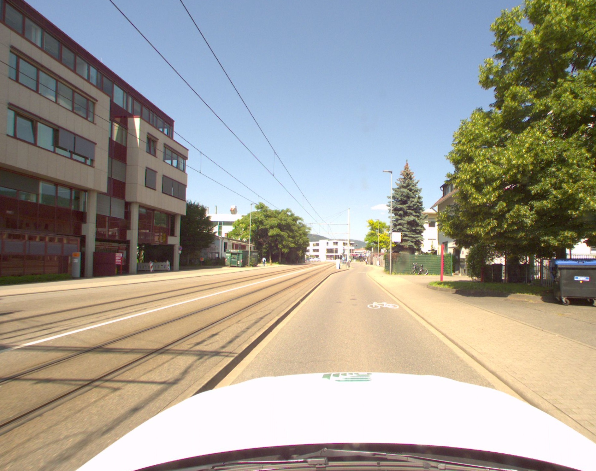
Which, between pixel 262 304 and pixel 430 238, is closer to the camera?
pixel 262 304

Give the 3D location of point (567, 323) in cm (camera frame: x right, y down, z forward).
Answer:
(560, 179, 550)

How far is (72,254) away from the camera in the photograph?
81.4 feet

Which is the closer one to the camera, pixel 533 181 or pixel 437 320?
pixel 437 320

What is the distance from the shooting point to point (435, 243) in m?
38.1

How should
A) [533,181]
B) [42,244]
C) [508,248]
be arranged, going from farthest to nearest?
[42,244], [508,248], [533,181]

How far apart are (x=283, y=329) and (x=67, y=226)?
27.1 metres

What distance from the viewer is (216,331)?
6025 mm

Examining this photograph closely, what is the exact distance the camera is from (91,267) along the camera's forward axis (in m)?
28.0

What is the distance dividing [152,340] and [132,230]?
30.9 metres

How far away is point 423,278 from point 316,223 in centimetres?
3362

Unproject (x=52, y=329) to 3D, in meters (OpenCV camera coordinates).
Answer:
(-4.54, 1.78, 6.42)

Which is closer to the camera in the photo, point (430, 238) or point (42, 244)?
point (42, 244)

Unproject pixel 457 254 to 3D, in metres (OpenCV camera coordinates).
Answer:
(14.78, 1.70, 26.34)

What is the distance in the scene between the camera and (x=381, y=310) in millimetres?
8461

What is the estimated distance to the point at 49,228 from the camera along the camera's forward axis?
84.5ft

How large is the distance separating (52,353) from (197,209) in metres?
43.9

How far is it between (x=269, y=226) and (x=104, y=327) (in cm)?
5733

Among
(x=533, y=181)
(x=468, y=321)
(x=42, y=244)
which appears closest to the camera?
(x=468, y=321)

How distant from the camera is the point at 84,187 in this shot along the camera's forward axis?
27.2 m

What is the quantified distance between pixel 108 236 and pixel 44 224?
5.77m

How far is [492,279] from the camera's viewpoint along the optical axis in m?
14.8

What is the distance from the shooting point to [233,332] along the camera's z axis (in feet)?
19.5
